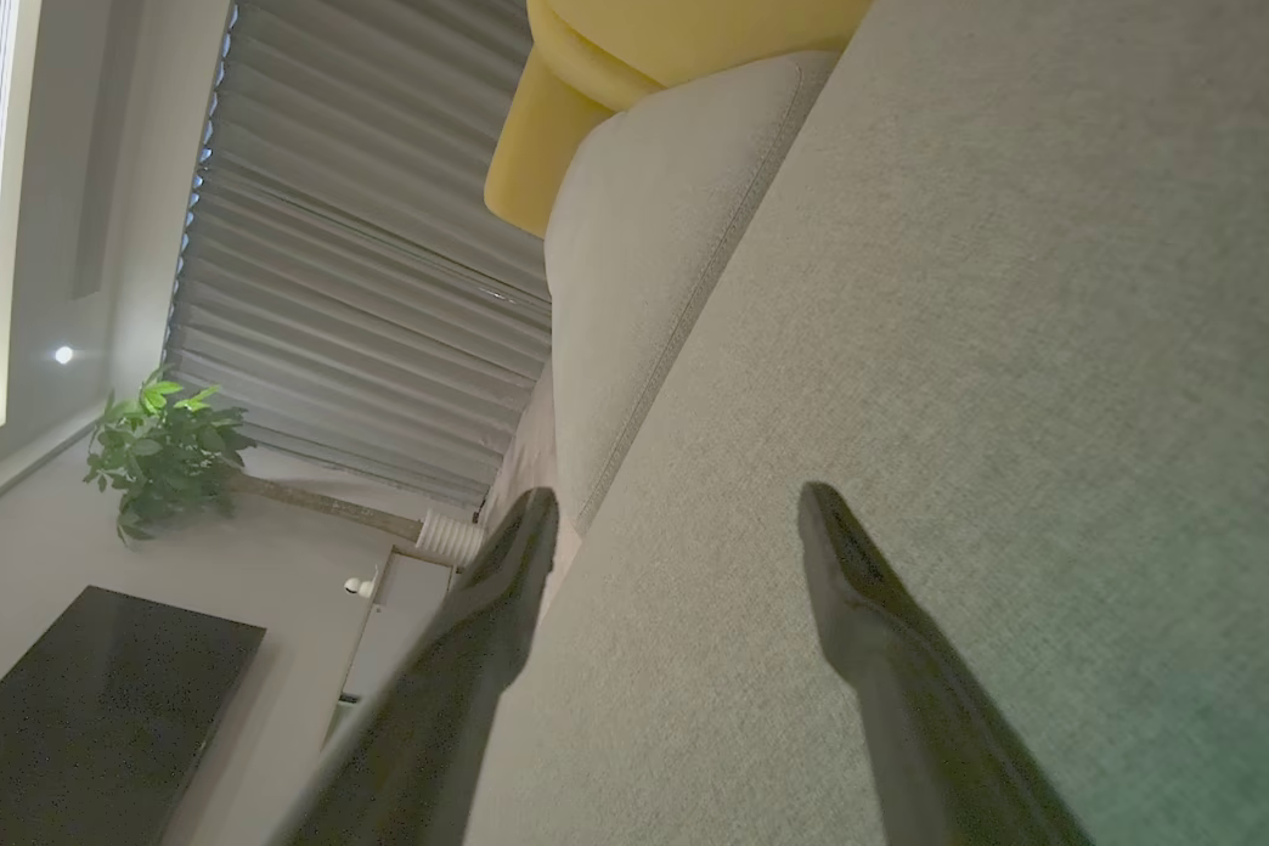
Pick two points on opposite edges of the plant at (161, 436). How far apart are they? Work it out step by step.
True size ≈ 68.2 cm
Edges: (145, 381), (184, 512)
Size in pixels = √((184 - 145)² + (512 - 381)²) = 137 px
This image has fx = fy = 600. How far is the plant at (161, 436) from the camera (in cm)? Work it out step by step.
Distance from the camera = focal length × true size / size in pixels = 600 × 68.2 / 137 = 298.7 cm
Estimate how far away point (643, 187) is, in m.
0.78
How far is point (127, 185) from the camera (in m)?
2.96
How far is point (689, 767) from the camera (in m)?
0.21
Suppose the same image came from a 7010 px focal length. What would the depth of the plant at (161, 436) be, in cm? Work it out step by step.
Distance from the camera = focal length × true size / size in pixels = 7010 × 68.2 / 137 = 3489.6 cm
